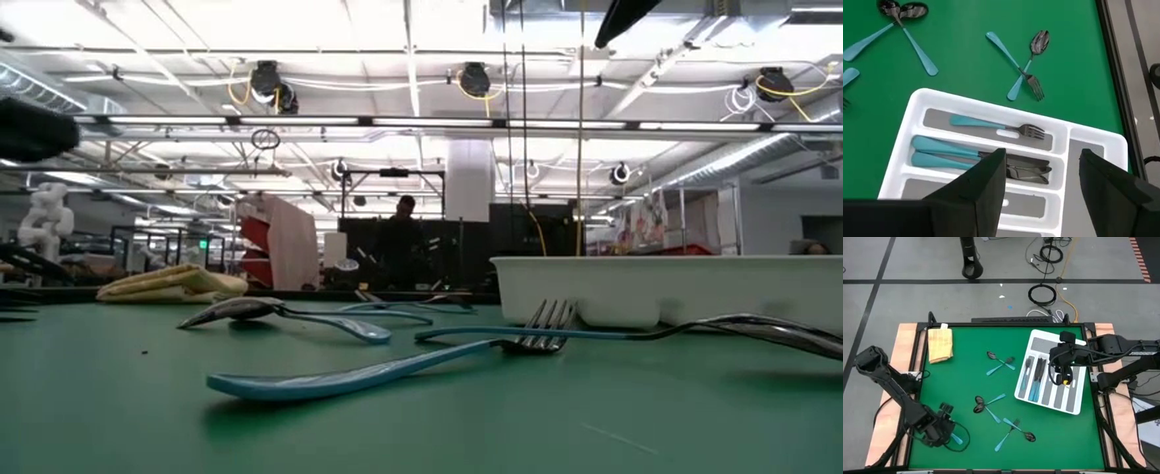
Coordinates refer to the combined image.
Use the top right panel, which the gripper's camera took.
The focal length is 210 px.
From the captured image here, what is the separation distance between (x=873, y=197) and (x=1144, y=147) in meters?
1.70

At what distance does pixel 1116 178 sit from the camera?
70 millimetres

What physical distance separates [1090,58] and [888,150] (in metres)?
0.44

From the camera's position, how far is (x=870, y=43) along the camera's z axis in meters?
0.38

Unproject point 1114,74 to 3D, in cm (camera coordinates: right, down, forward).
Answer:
(26.1, -10.3, 47.0)

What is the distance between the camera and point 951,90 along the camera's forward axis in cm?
38.7

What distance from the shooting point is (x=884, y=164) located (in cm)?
33.9

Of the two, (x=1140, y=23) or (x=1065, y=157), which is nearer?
(x=1065, y=157)

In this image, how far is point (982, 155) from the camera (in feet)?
1.17

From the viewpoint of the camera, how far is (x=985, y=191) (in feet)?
0.22

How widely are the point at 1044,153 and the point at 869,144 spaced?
0.27 metres

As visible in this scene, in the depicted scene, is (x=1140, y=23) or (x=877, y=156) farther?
(x=1140, y=23)

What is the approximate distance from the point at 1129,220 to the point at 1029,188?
29.9 cm

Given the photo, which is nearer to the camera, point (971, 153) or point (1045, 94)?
point (971, 153)

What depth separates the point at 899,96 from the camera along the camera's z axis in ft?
1.20

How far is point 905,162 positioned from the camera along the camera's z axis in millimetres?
330

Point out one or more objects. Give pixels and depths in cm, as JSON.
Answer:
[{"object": "fork", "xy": [1002, 128], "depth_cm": 37.8}, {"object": "tray", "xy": [1088, 142], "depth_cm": 40.8}]

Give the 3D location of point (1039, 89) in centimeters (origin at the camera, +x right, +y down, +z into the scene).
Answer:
(7.8, -5.8, 41.8)
